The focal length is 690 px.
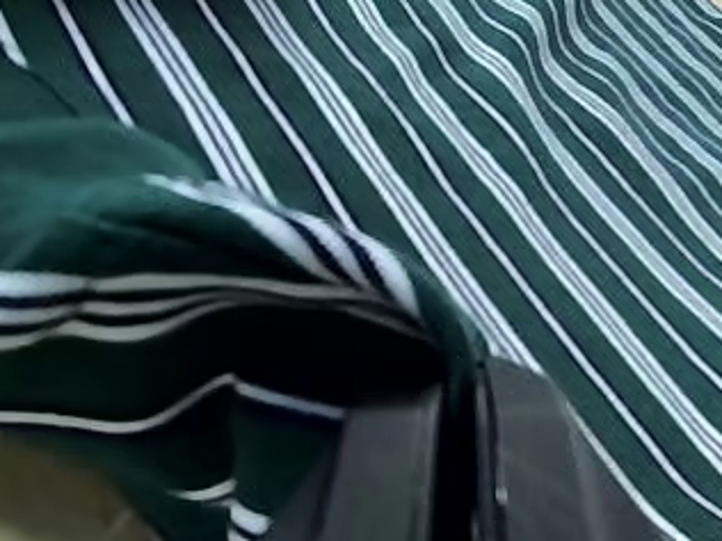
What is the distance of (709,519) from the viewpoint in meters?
0.164

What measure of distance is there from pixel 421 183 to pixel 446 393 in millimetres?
135

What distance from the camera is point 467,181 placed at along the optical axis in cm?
21.3

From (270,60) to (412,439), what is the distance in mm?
170

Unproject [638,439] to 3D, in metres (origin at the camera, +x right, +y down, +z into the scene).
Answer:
(0.073, 0.045, 0.177)

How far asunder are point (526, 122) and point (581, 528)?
0.199 meters

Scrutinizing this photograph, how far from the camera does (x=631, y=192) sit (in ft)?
0.811

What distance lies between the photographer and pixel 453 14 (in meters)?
0.265

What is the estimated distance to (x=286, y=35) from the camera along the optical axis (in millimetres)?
225

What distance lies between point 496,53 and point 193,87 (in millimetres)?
113

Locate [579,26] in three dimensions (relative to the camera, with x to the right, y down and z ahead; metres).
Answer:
(0.095, -0.105, 0.306)

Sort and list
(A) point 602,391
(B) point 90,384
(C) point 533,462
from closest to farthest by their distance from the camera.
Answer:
1. (C) point 533,462
2. (B) point 90,384
3. (A) point 602,391

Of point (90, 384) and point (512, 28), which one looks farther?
point (512, 28)

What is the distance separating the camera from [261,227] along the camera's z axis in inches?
3.29

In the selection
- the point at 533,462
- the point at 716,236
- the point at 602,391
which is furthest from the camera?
the point at 716,236

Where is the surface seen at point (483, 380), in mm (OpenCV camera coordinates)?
(14, 13, 78)

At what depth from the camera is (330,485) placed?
66 mm

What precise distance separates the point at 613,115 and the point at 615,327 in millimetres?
115

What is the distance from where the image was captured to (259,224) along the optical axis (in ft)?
0.274

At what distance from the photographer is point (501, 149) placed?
227 mm

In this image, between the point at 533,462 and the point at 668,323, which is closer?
the point at 533,462

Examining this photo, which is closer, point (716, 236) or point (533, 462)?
point (533, 462)
